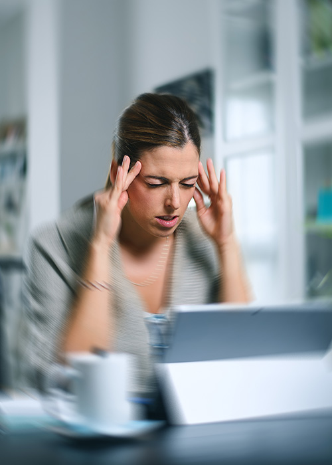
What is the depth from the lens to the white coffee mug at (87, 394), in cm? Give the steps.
Edge pixels: (45, 401), (130, 401)
True span across the line of sight ≈ 10.6 cm
Apparent span = 130 − 45 = 85 px
Focal length ≈ 540 px
Depth = focal length × true span ÷ apparent span = 540 × 10.6 ÷ 85 = 67.3 cm
